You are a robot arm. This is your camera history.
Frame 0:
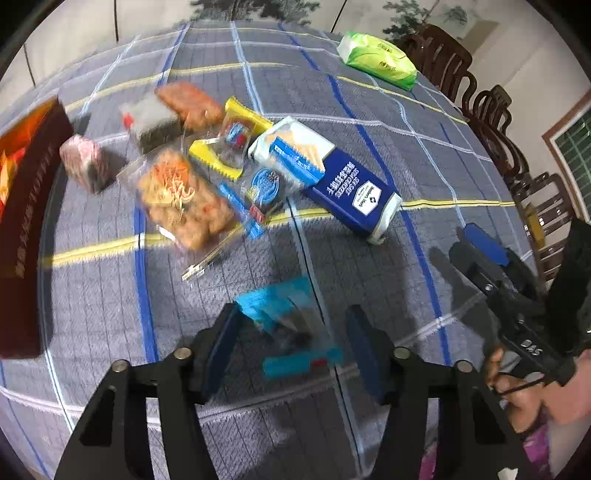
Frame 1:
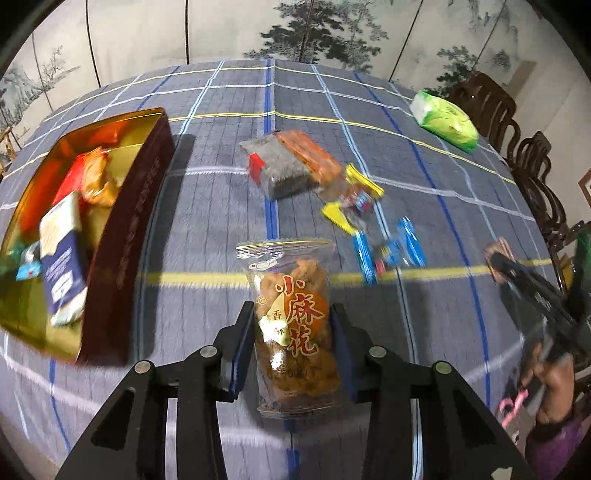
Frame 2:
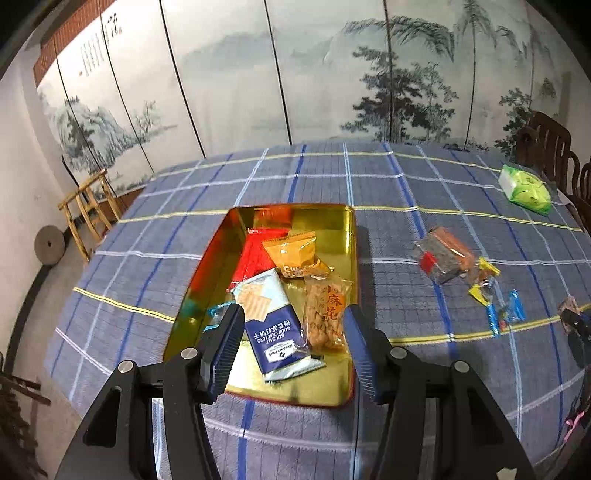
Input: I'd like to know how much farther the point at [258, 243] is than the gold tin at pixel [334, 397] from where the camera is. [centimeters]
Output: 13.0
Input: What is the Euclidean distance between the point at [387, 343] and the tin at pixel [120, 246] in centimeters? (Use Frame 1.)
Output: 20.3
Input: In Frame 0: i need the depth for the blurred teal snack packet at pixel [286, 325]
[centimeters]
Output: 11.1
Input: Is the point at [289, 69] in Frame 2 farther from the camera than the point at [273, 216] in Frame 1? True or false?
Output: true
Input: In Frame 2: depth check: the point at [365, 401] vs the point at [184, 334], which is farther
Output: point at [184, 334]
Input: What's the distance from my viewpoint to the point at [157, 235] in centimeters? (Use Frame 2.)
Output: 39.0
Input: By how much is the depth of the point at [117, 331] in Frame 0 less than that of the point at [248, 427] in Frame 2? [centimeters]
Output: 6.6
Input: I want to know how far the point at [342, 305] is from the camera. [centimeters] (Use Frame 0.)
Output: 14.1
